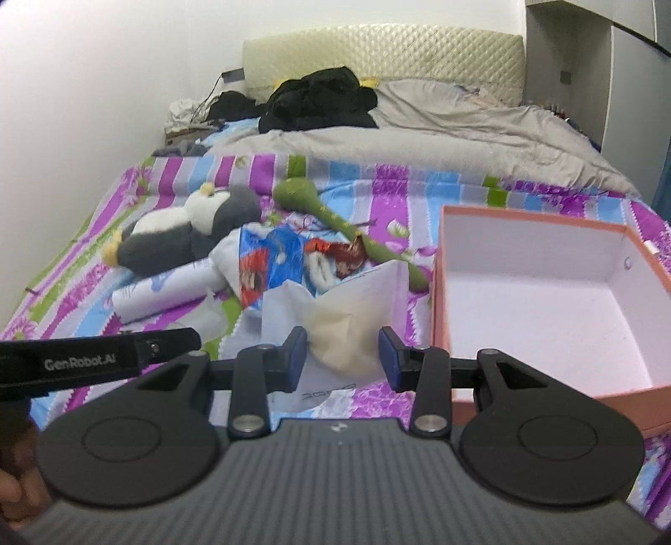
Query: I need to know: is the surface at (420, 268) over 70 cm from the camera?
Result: No.
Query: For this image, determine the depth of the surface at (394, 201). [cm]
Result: 65.2
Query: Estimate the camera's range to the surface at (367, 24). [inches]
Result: 60.2
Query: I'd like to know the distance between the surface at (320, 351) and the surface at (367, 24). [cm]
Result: 206.4
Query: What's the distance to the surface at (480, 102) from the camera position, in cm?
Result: 102.9
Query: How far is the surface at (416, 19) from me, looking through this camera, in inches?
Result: 57.4
